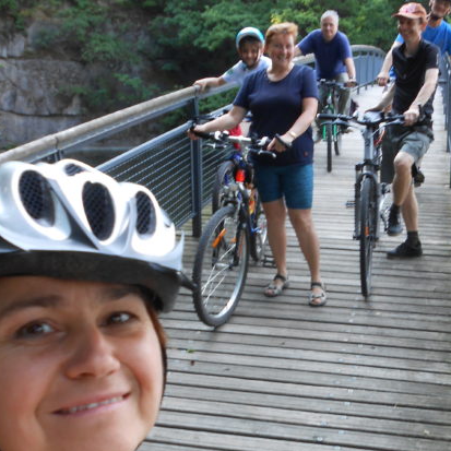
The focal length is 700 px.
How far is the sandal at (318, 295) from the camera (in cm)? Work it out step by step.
Opposite edges: (317, 281), (317, 307)
Actual size ≈ 15.7 cm
Size in the image = 307 - 281 = 26 px
Distance from the camera = focal length × actual size / size in the image = 700 × 15.7 / 26 = 422.7 cm
